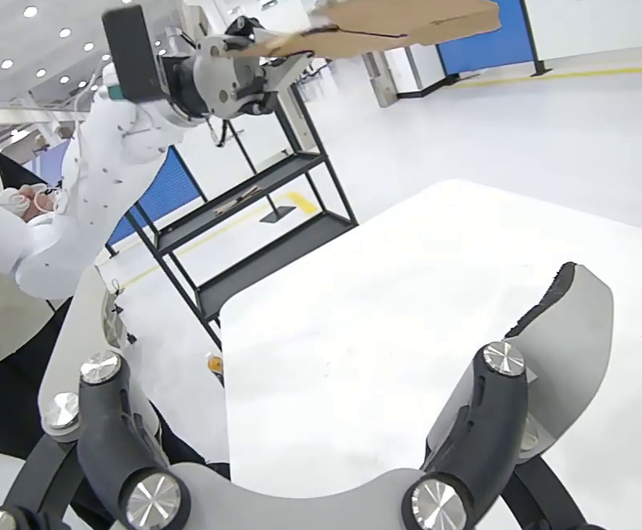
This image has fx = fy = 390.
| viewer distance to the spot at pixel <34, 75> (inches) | 188.7 |
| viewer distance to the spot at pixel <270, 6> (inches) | 195.3 |
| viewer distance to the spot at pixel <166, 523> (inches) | 2.2 |
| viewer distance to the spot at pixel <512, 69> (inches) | 150.4 |
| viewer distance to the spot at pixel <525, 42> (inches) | 132.2 |
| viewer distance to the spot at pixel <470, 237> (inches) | 24.9 |
